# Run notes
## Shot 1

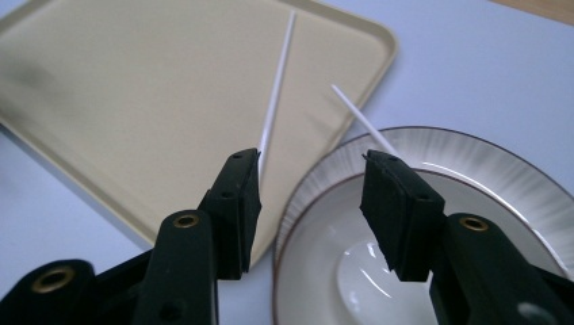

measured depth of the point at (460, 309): 6.2 cm
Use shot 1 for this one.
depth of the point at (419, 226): 7.2 cm
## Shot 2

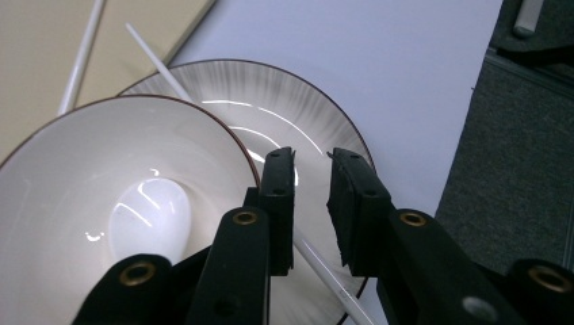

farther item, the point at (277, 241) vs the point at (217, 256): the point at (277, 241)
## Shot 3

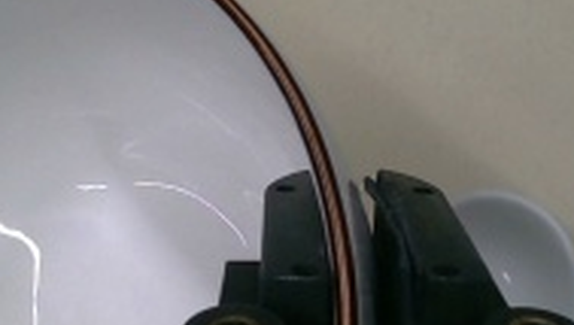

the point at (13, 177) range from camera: 18.9 cm
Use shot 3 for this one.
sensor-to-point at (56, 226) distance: 18.9 cm
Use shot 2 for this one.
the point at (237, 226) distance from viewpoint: 7.0 cm
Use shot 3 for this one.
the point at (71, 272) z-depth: 18.9 cm
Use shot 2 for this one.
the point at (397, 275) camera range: 7.0 cm
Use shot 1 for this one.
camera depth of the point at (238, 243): 8.0 cm
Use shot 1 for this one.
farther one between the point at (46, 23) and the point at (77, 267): the point at (46, 23)
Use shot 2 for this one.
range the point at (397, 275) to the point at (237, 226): 4.0 cm
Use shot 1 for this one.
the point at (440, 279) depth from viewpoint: 6.9 cm
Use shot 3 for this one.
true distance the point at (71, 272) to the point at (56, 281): 0.5 cm
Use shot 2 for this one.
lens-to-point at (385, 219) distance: 7.7 cm
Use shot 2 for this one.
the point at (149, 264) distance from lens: 6.1 cm
